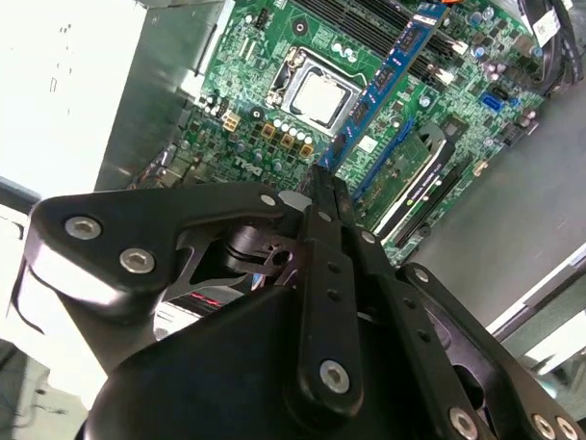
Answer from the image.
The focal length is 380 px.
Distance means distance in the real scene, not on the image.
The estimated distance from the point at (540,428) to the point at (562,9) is 23 centimetres.
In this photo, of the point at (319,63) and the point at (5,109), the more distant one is the point at (319,63).
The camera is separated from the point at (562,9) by 21 centimetres.
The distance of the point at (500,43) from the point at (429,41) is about 5 centimetres.
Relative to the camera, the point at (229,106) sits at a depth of 32 centimetres.
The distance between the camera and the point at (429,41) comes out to 28 centimetres.
